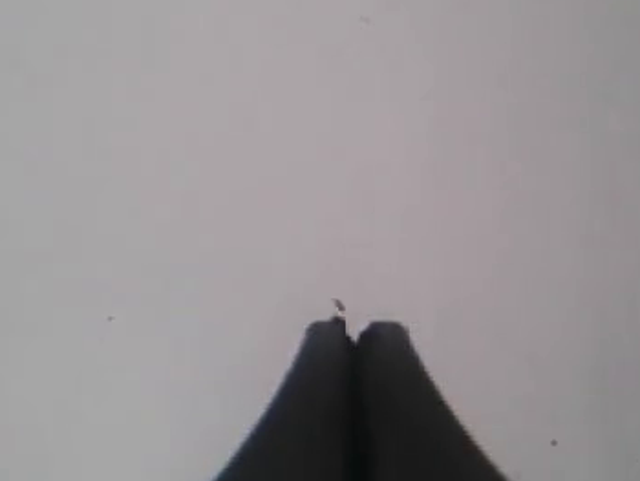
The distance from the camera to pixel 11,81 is 34.8 centimetres.
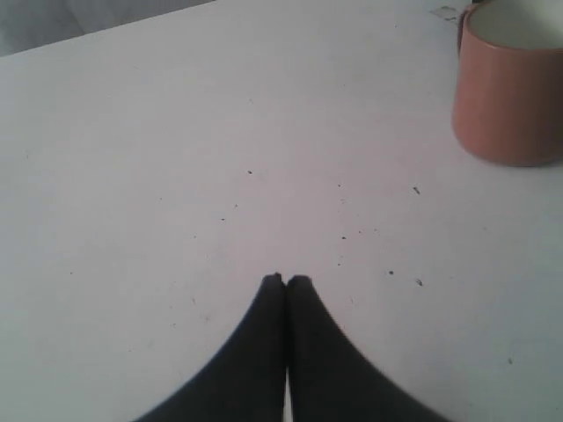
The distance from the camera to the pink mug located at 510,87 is 25.5 centimetres.
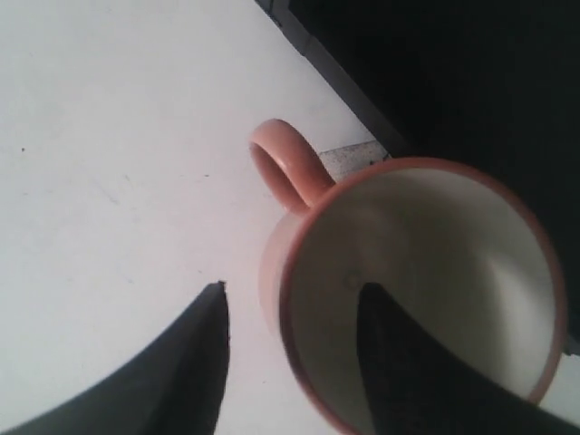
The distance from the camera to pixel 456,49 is 23.2 centimetres.
